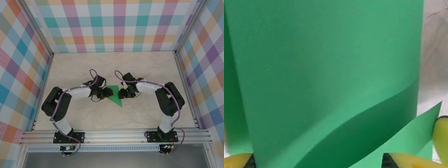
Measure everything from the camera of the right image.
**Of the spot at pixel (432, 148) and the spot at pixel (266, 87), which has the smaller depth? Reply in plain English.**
Between the spot at pixel (432, 148) and the spot at pixel (266, 87), the one that comes first in depth is the spot at pixel (266, 87).

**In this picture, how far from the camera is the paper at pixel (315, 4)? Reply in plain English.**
Seen from the camera, the paper at pixel (315, 4) lies at a depth of 10.4 cm.

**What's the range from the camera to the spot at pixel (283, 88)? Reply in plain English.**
Relative to the camera, the spot at pixel (283, 88) sits at a depth of 10.6 cm.

